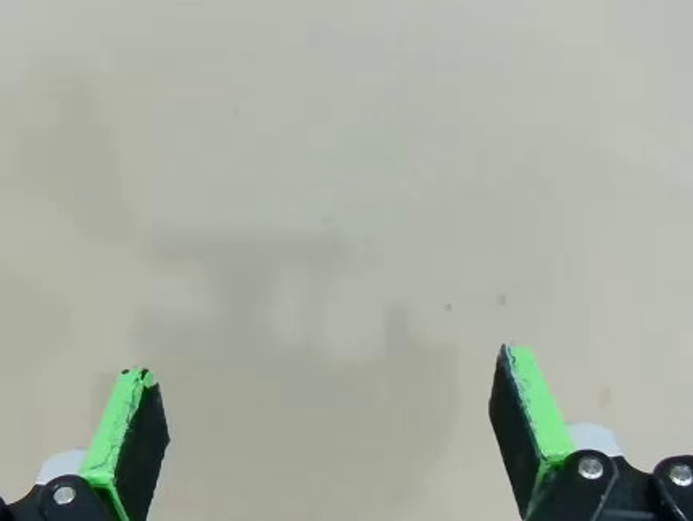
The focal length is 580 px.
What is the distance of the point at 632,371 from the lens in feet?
0.964

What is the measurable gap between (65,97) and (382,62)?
0.153m

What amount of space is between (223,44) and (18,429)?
0.669 ft

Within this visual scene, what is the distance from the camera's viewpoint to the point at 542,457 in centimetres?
10.0

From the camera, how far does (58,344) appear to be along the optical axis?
0.766ft

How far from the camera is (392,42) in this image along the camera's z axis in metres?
0.275

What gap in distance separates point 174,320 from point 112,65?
12.3 centimetres

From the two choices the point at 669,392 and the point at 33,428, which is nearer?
the point at 33,428

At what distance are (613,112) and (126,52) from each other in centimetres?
26.1

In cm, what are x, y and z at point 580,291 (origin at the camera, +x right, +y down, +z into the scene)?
(12.3, 1.7, 28.8)

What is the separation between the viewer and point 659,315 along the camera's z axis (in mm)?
299

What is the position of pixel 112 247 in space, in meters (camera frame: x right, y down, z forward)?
(-0.103, -0.005, 0.242)

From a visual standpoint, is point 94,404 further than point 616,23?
No

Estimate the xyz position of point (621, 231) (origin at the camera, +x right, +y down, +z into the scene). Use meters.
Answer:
(0.151, -0.015, 0.296)

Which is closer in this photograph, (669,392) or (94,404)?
(94,404)

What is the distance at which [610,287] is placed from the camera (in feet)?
0.959

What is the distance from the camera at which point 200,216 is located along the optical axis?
251 mm

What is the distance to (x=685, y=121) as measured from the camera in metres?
0.312

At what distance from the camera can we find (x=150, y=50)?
250mm

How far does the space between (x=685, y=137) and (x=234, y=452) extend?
310mm

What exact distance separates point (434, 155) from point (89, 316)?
0.578 feet
